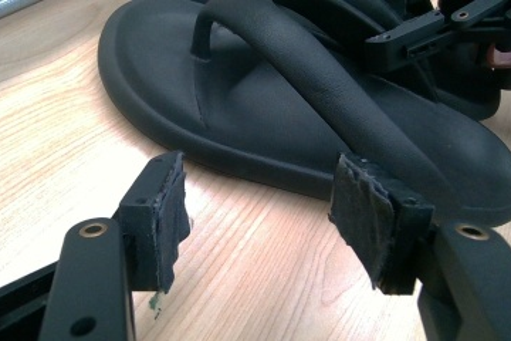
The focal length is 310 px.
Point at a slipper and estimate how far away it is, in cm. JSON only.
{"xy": [264, 104], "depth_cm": 17.4}
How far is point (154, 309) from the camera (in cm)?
13.8
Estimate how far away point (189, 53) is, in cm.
18.0
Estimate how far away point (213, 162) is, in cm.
16.8
